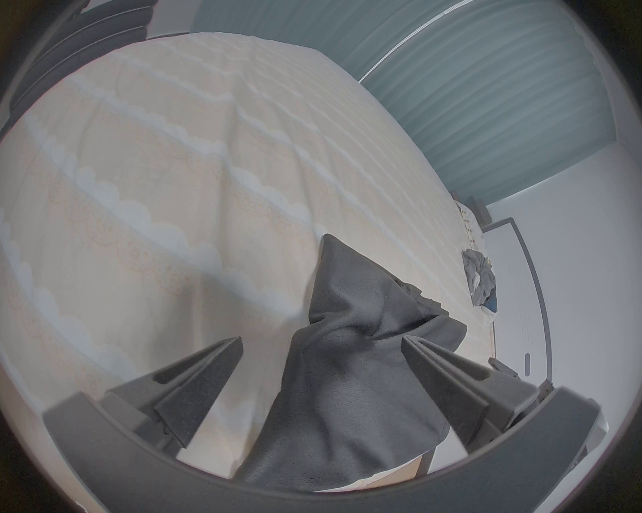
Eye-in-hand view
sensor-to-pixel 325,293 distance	124 millimeters.
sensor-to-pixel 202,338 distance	78 millimeters.
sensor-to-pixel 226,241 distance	102 millimeters.
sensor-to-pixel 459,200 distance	1445 millimeters.
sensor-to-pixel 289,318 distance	113 millimeters.
